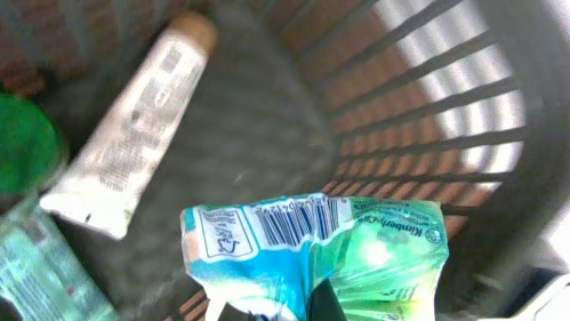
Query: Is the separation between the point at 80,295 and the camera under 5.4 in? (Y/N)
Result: N
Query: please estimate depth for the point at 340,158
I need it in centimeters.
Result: The point at 340,158 sits about 42.2 cm away.
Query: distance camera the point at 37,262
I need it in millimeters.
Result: Roughly 287 mm.
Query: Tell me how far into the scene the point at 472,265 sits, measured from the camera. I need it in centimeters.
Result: Looks like 19.4 cm.
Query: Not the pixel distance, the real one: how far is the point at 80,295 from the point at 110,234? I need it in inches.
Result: Somewhere around 2.2 in.
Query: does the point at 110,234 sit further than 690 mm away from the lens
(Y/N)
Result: N
